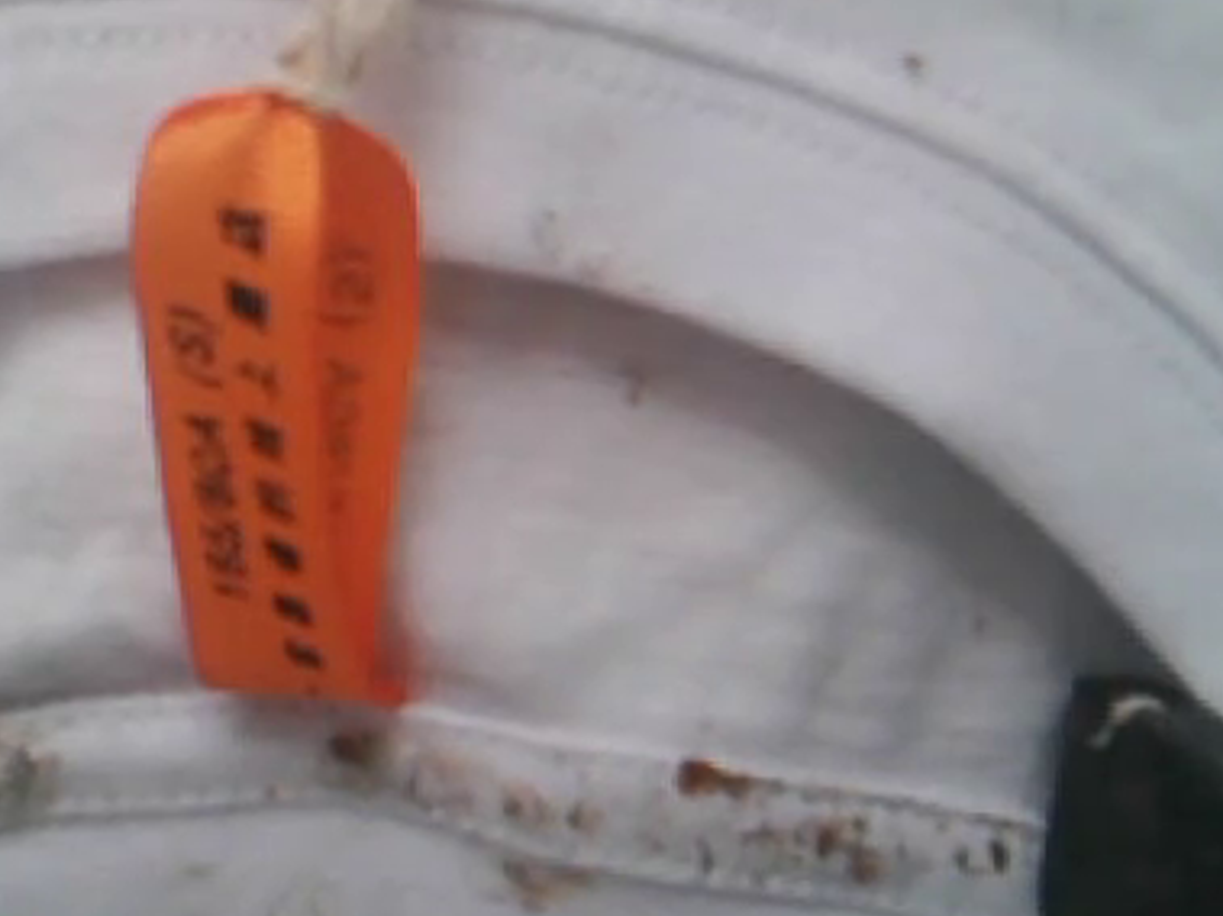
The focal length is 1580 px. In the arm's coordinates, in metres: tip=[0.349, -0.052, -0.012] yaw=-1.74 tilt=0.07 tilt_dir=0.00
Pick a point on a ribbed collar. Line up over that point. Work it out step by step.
Ribbed collar: at (459, 846)
Where the gripper would land: (442, 791)
Gap right in the image ≈ 0.002 m
Gap up in the image ≈ -0.006 m
Image right, in the arm's axes = (cos(yaw), sin(yaw)) = (cos(-1.74), sin(-1.74)) = (-0.168, -0.986)
Image up, in the arm's axes = (-sin(yaw), cos(yaw)) = (0.986, -0.168)
Move = gap right × image right + gap up × image up = 0.002 × (-0.168, -0.986) + (-0.006) × (0.986, -0.168) = (-0.006, -0.001) m
Goal = tip + move = (0.349, -0.052) + (-0.006, -0.001) = (0.343, -0.053) m
Length of the move = √((-0.006)² + (-0.001)²) = 0.006 m
Lined up to begin with (within 0.02 m)? 0.006 < 0.02, so yes
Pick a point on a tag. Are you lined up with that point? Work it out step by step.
Tag: at (282, 395)
Where the gripper would land: (442, 791)
Gap right in the image ≈ -0.009 m
Gap up in the image ≈ 0.037 m
Image right, in the arm's axes = (cos(yaw), sin(yaw)) = (cos(-1.74), sin(-1.74)) = (-0.168, -0.986)
Image up, in the arm's axes = (-sin(yaw), cos(yaw)) = (0.986, -0.168)
Move = gap right × image right + gap up × image up = -0.009 × (-0.168, -0.986) + 0.037 × (0.986, -0.168) = (0.038, 0.003) m
Goal = tip + move = (0.349, -0.052) + (0.038, 0.003) = (0.387, -0.049) m
Length of the move = √(0.038² + 0.003²) = 0.038 m
Lined up (within 0.02 m)? 0.038 ≥ 0.02, so no
